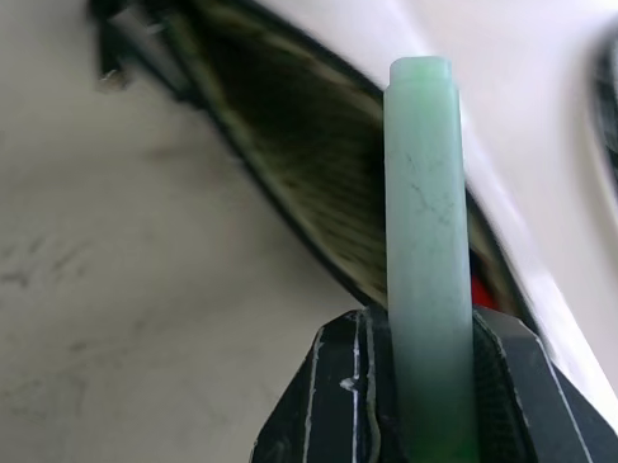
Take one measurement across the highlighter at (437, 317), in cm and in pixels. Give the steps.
Actual size ≈ 1.4 cm
Edges: (388, 322), (472, 315)
Size in the image = √((472 − 388)² + (322 − 315)²) = 84 px
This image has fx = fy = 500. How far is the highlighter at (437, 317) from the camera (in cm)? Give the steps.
Depth = focal length × actual size / size in the image = 500 × 1.4 / 84 = 8.3 cm
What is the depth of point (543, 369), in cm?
6.9
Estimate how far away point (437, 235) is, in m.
0.085
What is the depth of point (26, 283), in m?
0.162
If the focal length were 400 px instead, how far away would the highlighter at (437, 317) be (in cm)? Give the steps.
Depth = focal length × actual size / size in the image = 400 × 1.4 / 84 = 6.7 cm
